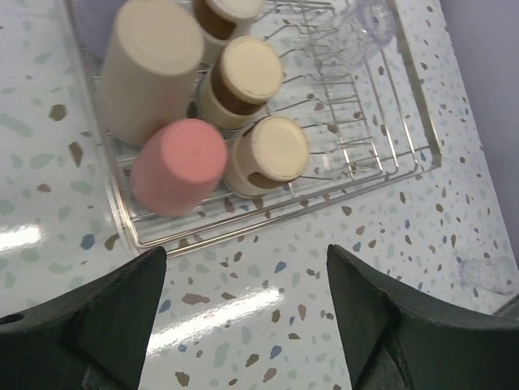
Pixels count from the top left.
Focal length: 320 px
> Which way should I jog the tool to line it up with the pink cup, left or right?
left
